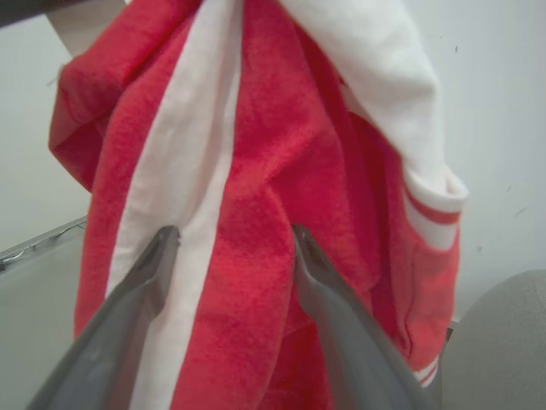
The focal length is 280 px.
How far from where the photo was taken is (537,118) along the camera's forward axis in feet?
1.52

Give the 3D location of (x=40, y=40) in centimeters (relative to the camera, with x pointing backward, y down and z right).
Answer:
(-65.6, -42.9, -59.8)

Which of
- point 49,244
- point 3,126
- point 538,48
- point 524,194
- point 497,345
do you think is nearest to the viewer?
point 497,345

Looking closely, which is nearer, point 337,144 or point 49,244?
point 337,144

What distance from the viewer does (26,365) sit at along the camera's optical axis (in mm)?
497

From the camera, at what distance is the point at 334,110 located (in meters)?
0.10

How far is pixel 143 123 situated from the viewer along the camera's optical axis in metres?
0.09

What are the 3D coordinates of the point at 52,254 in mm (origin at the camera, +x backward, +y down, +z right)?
(-812, 161, -724)

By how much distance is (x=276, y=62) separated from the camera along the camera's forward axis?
97 mm

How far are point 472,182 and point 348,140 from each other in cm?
54.2

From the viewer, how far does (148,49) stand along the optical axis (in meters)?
0.09

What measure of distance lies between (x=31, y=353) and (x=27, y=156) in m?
0.52

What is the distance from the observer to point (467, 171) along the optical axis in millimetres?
530

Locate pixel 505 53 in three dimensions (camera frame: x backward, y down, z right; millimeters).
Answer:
(-454, -233, 356)

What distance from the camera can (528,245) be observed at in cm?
52.4

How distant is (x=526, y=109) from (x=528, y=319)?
0.33 metres

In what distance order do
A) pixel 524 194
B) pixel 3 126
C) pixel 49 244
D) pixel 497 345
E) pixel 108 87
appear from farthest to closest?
pixel 49 244 → pixel 3 126 → pixel 524 194 → pixel 497 345 → pixel 108 87

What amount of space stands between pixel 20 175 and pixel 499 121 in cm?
108.9

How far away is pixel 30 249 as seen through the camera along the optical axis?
2.543 ft

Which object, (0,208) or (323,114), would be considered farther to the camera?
(0,208)

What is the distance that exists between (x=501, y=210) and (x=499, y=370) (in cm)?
30.8

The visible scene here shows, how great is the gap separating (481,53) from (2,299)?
1.19 m

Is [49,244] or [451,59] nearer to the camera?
[451,59]
